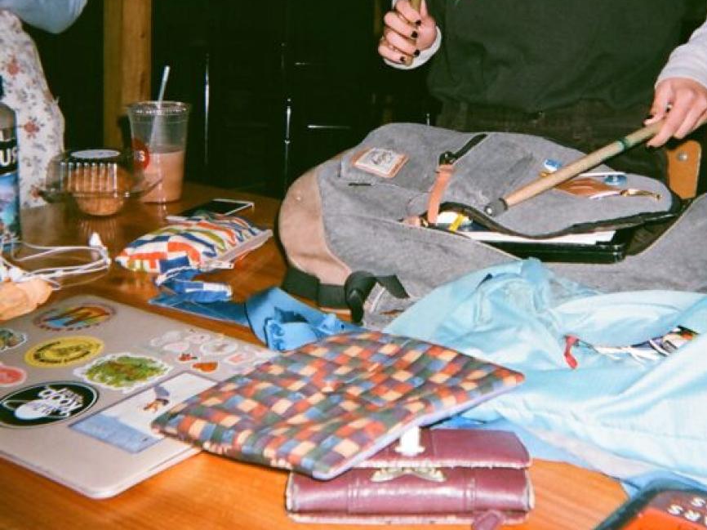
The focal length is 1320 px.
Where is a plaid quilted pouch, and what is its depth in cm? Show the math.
Pixel: (335, 400)
Edges: (159, 429), (518, 374)
Apparent span = sqrt((518 - 159)^2 + (429 - 374)^2) = 363 px
Physical span ≈ 32.8 cm
Distance from the camera = focal length * physical span / apparent span = 1320 * 32.8 / 363 = 119.3 cm
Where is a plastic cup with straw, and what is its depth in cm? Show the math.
Pixel: (161, 144)
Edges: (162, 202), (164, 69)
Apparent span = sqrt((164 - 162)^2 + (202 - 69)^2) = 133 px
Physical span ≈ 19.6 cm
Distance from the camera = focal length * physical span / apparent span = 1320 * 19.6 / 133 = 194.5 cm
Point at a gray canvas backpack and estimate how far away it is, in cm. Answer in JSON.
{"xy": [460, 179], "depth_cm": 153.0}
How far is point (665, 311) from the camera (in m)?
1.325
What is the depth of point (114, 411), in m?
1.256
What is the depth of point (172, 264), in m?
1.588
